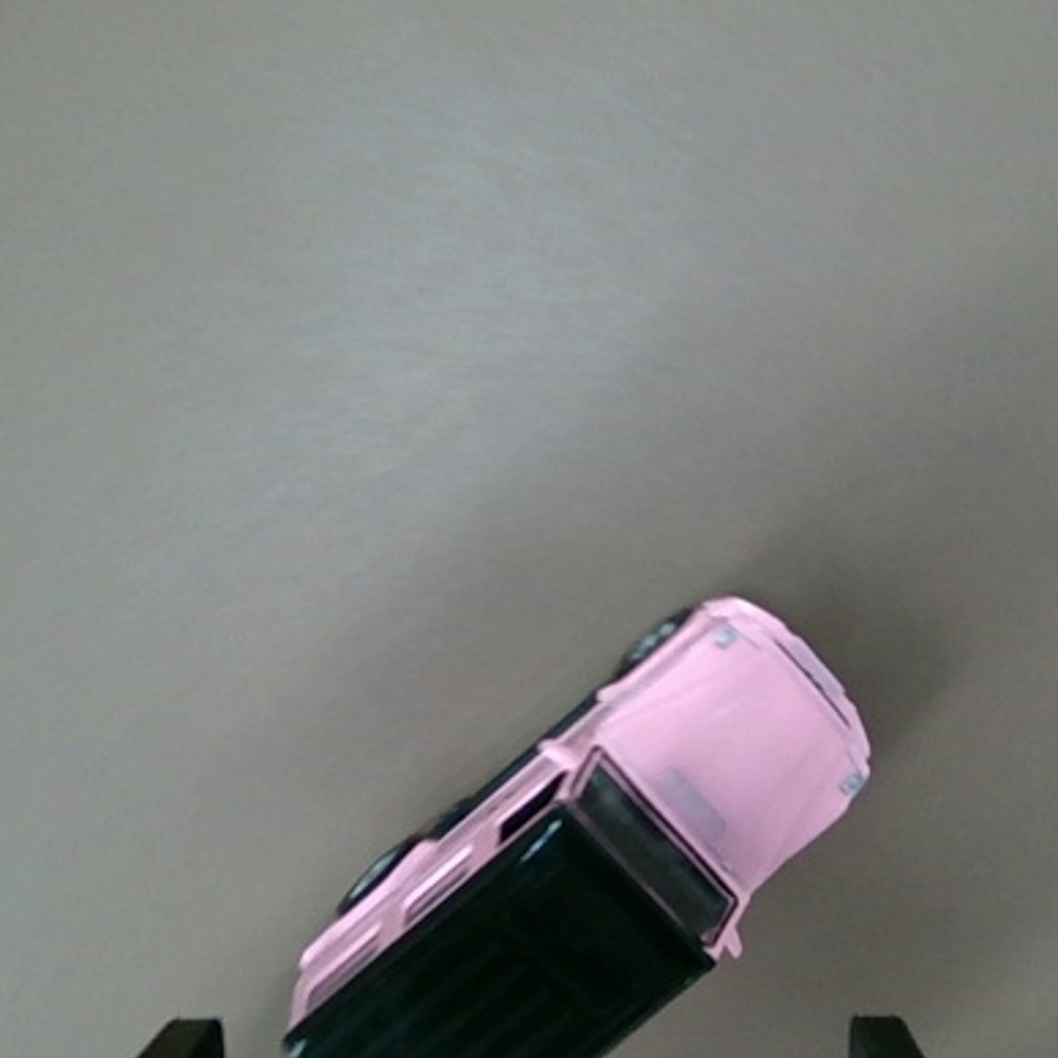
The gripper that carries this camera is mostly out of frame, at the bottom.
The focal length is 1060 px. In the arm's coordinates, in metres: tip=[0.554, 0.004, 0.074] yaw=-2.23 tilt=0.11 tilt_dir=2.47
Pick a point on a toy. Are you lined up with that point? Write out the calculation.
Toy: at (538, 923)
Where the gripper would land: (547, 959)
Gap right in the picture ≈ -0.001 m
Gap up in the picture ≈ 0.007 m
Picture right, in the arm's axes = (cos(yaw), sin(yaw)) = (cos(-2.23), sin(-2.23)) = (-0.612, -0.790)
Picture up, in the arm's axes = (-sin(yaw), cos(yaw)) = (0.790, -0.612)
Move = gap right × picture right + gap up × picture up = -0.001 × (-0.612, -0.790) + 0.007 × (0.790, -0.612) = (0.006, -0.003) m
Goal = tip + move = (0.554, 0.004) + (0.006, -0.003) = (0.560, 0.001) m
Length of the move = √(0.006² + (-0.003)²) = 0.007 m
Lined up (within 0.02 m)? 0.007 < 0.02, so yes
